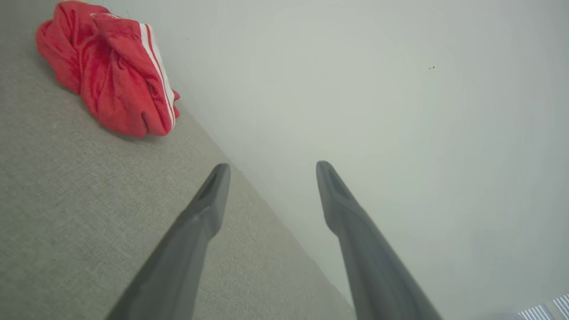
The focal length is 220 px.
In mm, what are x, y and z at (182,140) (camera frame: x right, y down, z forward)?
(-163, -21, 348)

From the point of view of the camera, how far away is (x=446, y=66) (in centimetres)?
55.9

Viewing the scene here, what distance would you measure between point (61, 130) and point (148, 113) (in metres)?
0.08

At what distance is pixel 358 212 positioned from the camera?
0.07 m

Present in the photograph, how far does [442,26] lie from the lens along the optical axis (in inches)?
20.65

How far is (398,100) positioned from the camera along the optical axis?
1.939 feet

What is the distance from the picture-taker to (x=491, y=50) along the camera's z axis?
1.772ft

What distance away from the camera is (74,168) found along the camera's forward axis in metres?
0.19

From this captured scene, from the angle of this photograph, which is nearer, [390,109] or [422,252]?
[390,109]

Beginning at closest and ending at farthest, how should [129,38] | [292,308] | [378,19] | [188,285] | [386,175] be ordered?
[188,285] → [129,38] → [292,308] → [378,19] → [386,175]

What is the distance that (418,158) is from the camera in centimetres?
65.1

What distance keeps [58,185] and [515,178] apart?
1.07m

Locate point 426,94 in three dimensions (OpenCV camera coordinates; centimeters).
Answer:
(39.0, -16.1, 58.6)

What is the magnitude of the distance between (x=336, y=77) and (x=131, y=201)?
52.4 centimetres

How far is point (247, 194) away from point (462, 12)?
0.68m

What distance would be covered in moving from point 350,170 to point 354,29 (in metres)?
0.38

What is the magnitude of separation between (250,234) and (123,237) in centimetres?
20.2

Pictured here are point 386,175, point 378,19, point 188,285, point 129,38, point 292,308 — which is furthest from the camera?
point 386,175

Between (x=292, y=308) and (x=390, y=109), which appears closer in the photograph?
(x=292, y=308)

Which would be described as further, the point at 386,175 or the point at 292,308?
the point at 386,175

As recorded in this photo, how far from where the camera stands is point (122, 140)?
245 mm

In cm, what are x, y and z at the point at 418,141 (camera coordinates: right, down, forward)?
(39.8, -3.6, 63.2)

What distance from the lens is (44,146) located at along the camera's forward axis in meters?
0.17
